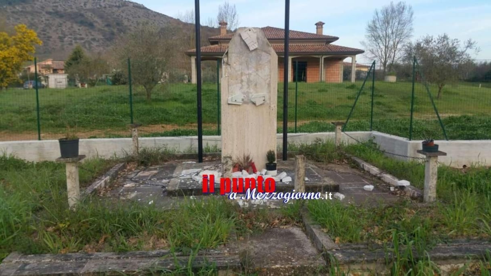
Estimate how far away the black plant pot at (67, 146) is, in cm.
444.1
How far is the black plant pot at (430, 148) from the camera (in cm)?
459.4
